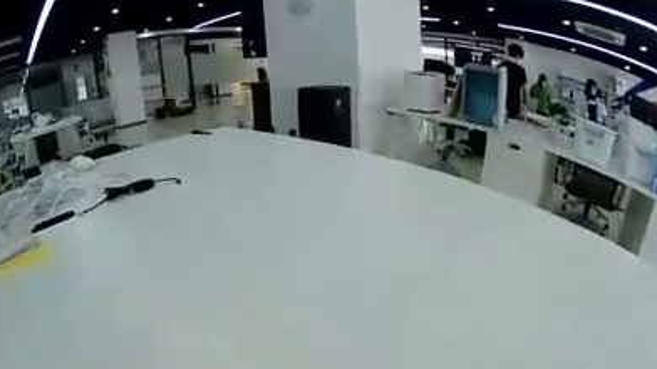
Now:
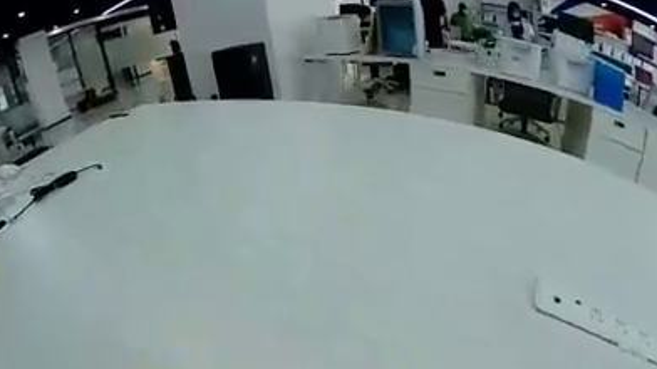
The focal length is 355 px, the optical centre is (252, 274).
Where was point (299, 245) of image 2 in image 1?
[373, 307]
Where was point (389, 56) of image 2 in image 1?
[468, 121]
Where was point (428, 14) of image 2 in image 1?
[511, 84]
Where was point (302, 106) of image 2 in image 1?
[380, 160]
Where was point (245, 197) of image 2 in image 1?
[324, 246]
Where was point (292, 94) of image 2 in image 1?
[370, 145]
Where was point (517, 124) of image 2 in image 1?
[579, 208]
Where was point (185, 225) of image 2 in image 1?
[262, 262]
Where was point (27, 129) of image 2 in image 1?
[102, 124]
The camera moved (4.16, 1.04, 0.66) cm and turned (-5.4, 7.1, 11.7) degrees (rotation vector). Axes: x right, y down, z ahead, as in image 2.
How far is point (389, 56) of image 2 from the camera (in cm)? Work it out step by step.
Same point in image 1: (468, 121)
Lens distortion: too large to triangulate
Depth by eye: about 180.2 cm
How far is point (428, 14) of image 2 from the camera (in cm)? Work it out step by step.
Same point in image 1: (511, 84)
Lens distortion: too large to triangulate
Depth by eye: about 285.1 cm
